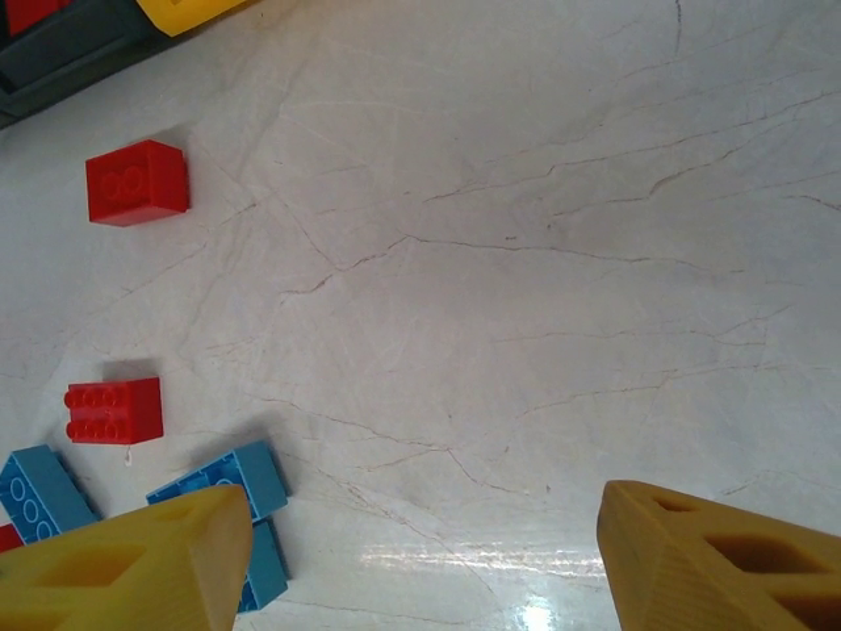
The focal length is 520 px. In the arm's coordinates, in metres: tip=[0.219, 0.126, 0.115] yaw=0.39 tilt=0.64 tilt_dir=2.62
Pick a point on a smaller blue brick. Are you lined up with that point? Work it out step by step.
Smaller blue brick: pixel (264, 585)
Going straight down, the gripper lands at: (539, 421)
Offset right in the picture ≈ -0.116 m
Offset up in the picture ≈ -0.077 m
Picture right, in the arm's axes = (cos(yaw), sin(yaw)) = (cos(0.39), sin(0.39)) = (0.925, 0.380)
Picture up, in the arm's axes = (-sin(yaw), cos(yaw)) = (-0.380, 0.925)
Move = offset right * picture right + offset up * picture up = -0.116 * (0.925, 0.380) + (-0.077) * (-0.380, 0.925) = (-0.078, -0.115) m
Goal = tip + move = (0.219, 0.126) + (-0.078, -0.115) = (0.141, 0.011) m
Distance to move = sqrt((-0.078)^2 + (-0.115)^2) = 0.139 m
Lined up (within 0.02 m)? 0.139 >= 0.02, so no
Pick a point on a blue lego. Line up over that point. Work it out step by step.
Blue lego: pixel (42, 500)
Going straight down, the gripper lands at: (539, 421)
Offset right in the picture ≈ -0.263 m
Offset up in the picture ≈ -0.057 m
Picture right, in the arm's axes = (cos(yaw), sin(yaw)) = (cos(0.39), sin(0.39)) = (0.925, 0.380)
Picture up, in the arm's axes = (-sin(yaw), cos(yaw)) = (-0.380, 0.925)
Move = offset right * picture right + offset up * picture up = -0.263 * (0.925, 0.380) + (-0.057) * (-0.380, 0.925) = (-0.222, -0.153) m
Goal = tip + move = (0.219, 0.126) + (-0.222, -0.153) = (-0.003, -0.027) m
Distance to move = sqrt((-0.222)^2 + (-0.153)^2) = 0.270 m
Lined up before moving (within 0.02 m)? 0.270 >= 0.02, so no
